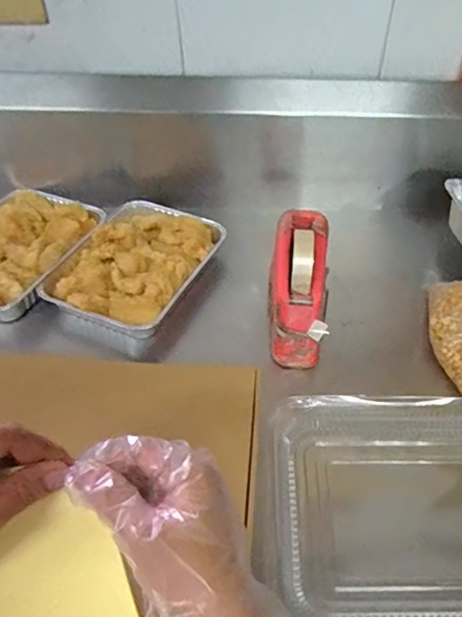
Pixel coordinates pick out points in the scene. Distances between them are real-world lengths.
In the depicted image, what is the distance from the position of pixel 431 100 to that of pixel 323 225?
11.58 inches

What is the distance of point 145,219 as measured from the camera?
0.780 metres

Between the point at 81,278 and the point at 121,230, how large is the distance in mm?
110

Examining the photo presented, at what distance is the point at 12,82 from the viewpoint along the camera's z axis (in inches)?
31.76

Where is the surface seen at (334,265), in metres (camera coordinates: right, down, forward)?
(0.204, -0.076, 0.899)

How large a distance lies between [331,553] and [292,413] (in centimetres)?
16.0

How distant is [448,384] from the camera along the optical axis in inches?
23.07

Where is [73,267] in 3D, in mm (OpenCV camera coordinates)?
(-224, -52, 707)

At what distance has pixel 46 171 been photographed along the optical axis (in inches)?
33.83

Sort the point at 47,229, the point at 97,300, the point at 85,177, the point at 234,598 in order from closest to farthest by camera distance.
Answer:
the point at 234,598, the point at 97,300, the point at 47,229, the point at 85,177

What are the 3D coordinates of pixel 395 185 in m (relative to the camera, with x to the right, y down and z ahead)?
(0.294, -0.211, 0.828)

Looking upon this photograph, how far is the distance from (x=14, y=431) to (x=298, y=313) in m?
0.366

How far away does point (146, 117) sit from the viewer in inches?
32.17

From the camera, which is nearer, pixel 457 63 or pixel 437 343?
pixel 437 343

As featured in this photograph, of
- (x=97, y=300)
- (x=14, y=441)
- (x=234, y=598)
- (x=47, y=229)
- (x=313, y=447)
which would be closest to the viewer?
(x=234, y=598)

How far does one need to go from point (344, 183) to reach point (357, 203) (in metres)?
0.045

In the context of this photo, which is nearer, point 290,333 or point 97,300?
point 290,333

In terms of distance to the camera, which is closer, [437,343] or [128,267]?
[437,343]

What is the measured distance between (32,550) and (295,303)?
37.7 cm

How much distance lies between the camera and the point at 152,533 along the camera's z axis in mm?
229

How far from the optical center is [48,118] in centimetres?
78.8

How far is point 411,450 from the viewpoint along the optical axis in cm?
50.6

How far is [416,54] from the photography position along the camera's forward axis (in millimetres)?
734
